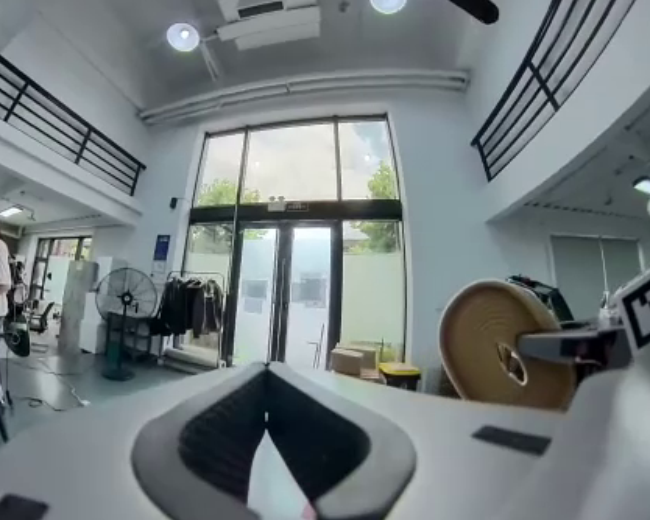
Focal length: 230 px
[request] What's the depth to point x=398, y=284? I need it in meters.
[reply] 3.5
[request] For this image, determine the depth of point x=239, y=182. I need it in meters.
[reply] 3.8
[request] the fan @ x=125, y=299 vs point x=144, y=140, which is further away
[reply] point x=144, y=140
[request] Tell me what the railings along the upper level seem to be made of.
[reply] The railings seem to be made of black metal.
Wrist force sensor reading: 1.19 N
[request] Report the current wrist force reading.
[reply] 1.19 N
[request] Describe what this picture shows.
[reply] A wide-angle view of a high-ceilinged white room with tall glass doors, upper-level railings, a standing fan, a rack of dark clothes and a large brown roll, seen past a pale surface with a dark padded opening in the foreground.
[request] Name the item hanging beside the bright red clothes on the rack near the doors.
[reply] The clothes on that rack aren't bright red; they're dark, mostly black.
